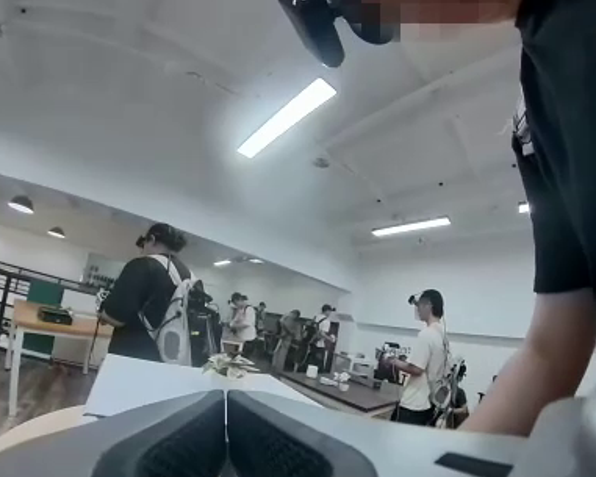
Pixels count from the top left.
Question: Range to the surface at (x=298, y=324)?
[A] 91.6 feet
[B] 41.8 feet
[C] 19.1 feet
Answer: C

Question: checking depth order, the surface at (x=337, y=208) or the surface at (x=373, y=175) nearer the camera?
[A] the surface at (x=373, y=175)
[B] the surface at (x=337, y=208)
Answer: A

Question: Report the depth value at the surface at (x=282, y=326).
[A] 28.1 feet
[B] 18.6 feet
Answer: B

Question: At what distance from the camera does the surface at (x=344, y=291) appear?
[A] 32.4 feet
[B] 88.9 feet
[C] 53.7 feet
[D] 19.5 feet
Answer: D

